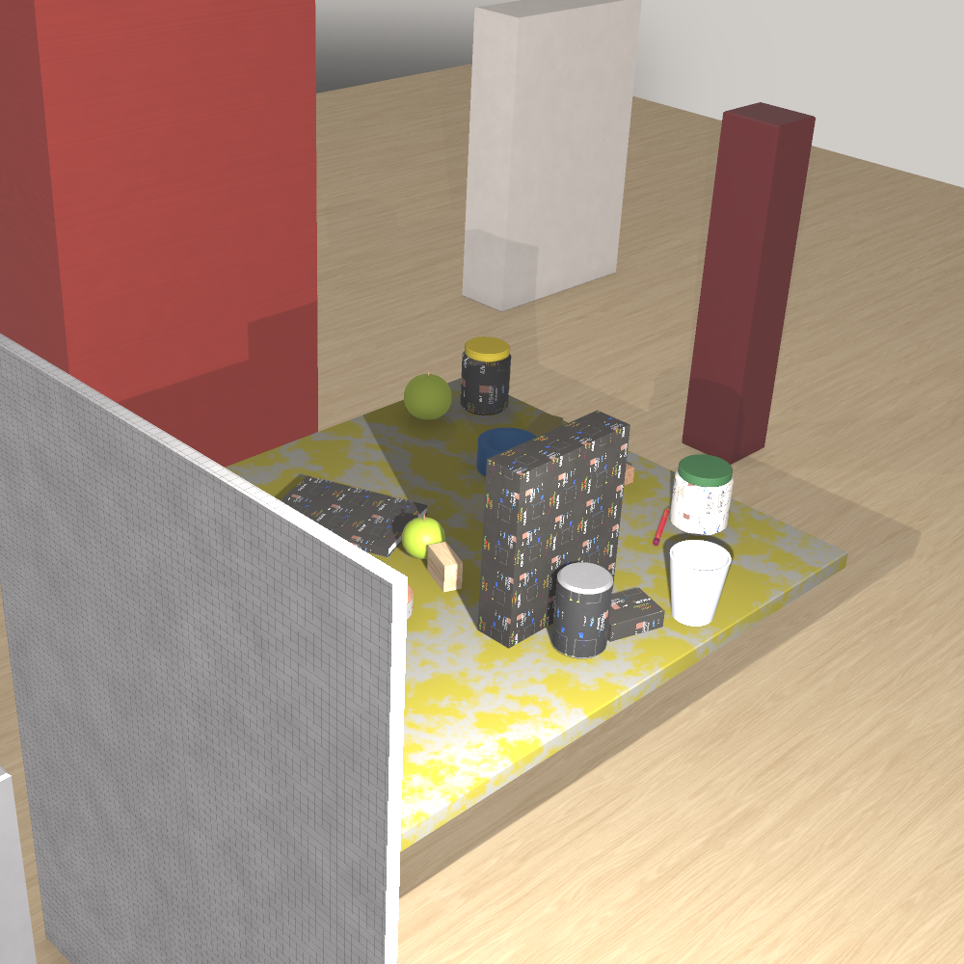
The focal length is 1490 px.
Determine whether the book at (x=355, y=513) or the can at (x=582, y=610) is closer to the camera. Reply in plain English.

Going with the can.

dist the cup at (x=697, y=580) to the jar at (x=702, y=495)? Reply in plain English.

roughly 0.25 metres

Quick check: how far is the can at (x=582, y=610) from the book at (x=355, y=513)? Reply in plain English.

The distance is about 0.47 metres.

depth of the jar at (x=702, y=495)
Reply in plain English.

It's 2.24 metres away.

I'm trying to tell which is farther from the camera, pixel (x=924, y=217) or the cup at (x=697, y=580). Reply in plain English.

It would be pixel (x=924, y=217).

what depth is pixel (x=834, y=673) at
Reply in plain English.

Close to 3.30 metres.

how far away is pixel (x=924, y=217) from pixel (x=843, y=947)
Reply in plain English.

4.21 metres or so.

